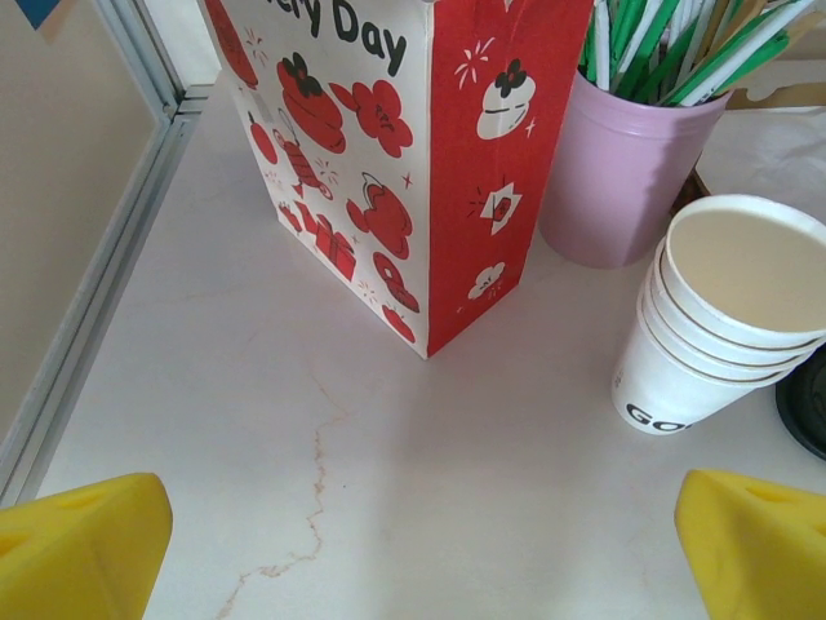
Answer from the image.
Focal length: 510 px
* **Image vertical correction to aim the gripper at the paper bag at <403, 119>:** Up.
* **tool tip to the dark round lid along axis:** 220 millimeters.
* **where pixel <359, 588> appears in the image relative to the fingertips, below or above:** Below.
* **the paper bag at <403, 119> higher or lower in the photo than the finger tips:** Higher.
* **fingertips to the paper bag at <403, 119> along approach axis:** 175 millimeters.
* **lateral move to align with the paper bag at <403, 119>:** Left 8 millimeters.
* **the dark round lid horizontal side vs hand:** Right.
